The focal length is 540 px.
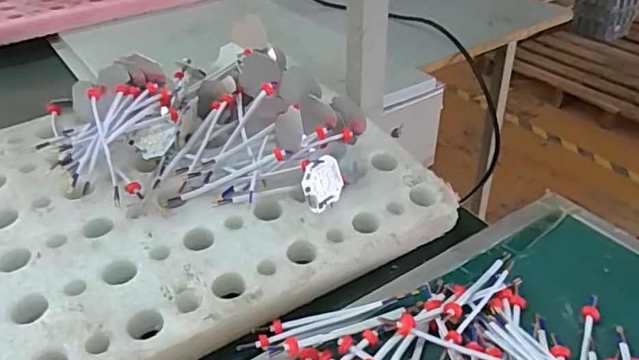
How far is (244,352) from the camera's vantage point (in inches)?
16.65

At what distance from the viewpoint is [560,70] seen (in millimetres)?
2436

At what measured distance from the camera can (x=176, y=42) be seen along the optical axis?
0.960 m

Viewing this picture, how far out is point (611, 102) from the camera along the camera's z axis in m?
2.223

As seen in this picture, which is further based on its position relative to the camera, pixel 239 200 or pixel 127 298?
pixel 239 200

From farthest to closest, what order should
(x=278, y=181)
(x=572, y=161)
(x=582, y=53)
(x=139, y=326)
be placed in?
(x=582, y=53), (x=572, y=161), (x=278, y=181), (x=139, y=326)

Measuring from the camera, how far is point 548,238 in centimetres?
52.9

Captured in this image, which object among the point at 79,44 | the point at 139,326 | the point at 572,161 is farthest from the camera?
the point at 572,161

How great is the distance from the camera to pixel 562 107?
230.8 centimetres

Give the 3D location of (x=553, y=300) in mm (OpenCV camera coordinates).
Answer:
(201, 103, 461)

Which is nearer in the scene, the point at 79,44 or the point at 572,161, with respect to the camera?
the point at 79,44

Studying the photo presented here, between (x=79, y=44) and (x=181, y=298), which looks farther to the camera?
(x=79, y=44)

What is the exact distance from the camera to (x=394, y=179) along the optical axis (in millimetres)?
547

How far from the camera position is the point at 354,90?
643 mm

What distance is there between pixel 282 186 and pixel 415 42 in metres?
0.659

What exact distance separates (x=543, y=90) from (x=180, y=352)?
2339 millimetres

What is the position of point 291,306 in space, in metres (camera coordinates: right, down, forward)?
(-0.023, 0.106, 0.449)

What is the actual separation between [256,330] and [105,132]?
251mm

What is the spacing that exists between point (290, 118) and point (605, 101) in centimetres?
211.3

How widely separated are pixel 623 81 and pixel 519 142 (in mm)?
643

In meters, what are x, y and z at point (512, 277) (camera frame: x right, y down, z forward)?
(0.169, 0.086, 0.470)

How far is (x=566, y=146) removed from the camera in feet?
6.908

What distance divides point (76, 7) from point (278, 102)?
0.626 m
